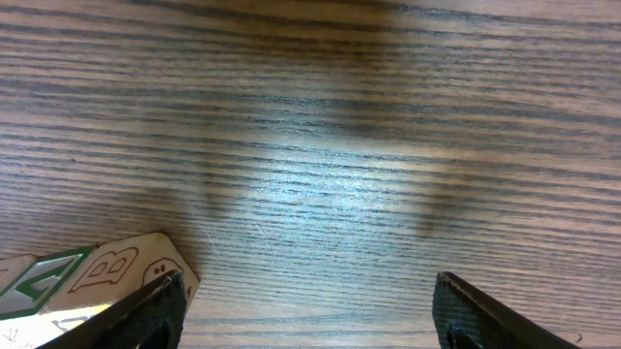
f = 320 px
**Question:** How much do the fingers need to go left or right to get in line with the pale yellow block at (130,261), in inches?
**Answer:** About 2.3 inches left, I think.

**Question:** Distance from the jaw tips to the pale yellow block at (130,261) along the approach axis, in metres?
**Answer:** The pale yellow block at (130,261) is 0.010 metres ahead.

